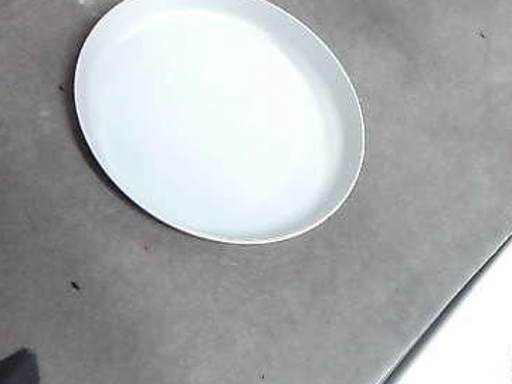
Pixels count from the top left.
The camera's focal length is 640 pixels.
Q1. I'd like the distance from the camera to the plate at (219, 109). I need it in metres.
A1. About 0.417 metres from the camera.

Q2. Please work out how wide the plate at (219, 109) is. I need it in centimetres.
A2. I'd say 19.0 centimetres.

